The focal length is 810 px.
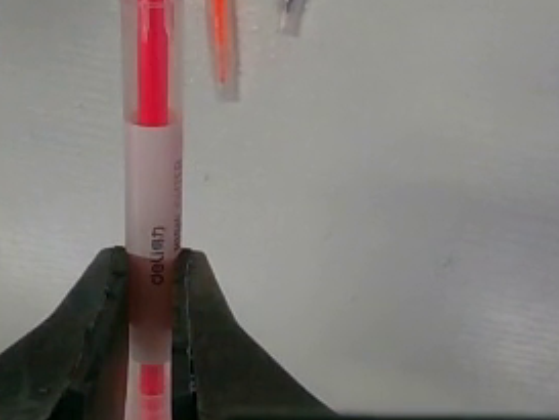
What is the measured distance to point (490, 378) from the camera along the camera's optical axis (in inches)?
13.26

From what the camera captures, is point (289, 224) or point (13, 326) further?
point (13, 326)

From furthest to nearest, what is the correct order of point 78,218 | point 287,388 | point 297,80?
point 78,218 > point 297,80 > point 287,388

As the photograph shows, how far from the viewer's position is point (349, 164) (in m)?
0.320

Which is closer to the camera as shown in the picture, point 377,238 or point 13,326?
point 377,238

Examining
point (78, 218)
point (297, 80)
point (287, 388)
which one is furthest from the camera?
point (78, 218)

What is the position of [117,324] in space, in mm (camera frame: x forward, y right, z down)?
(103, -21, 15)

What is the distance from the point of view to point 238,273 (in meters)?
0.335

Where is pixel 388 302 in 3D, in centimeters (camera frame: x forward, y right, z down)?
(33.2, 4.3, 3.7)

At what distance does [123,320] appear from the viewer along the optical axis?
0.344 feet

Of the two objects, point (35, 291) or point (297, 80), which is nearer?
point (297, 80)

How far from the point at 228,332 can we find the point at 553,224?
244mm

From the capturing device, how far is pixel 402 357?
338 millimetres

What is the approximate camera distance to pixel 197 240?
0.333 meters

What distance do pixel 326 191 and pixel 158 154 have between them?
0.201 metres

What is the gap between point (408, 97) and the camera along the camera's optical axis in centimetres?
31.2

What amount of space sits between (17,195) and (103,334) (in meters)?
0.253

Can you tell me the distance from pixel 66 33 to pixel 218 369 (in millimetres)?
256

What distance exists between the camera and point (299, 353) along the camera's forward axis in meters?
0.341

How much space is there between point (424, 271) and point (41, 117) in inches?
6.60

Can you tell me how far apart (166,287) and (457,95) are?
209 mm

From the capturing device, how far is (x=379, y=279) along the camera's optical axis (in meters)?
0.331

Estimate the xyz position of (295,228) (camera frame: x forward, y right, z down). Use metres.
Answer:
(0.328, 0.006, 0.007)
